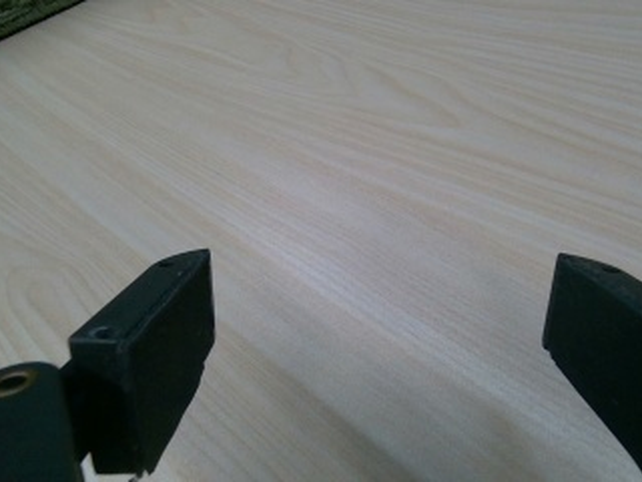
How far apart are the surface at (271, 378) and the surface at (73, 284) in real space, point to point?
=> 93 millimetres
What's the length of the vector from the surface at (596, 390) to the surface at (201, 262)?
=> 80 millimetres
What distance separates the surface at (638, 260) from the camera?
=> 141 millimetres
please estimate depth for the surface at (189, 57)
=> 272 millimetres
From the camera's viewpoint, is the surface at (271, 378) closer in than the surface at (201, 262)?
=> No
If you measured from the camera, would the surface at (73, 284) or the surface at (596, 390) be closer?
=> The surface at (596, 390)
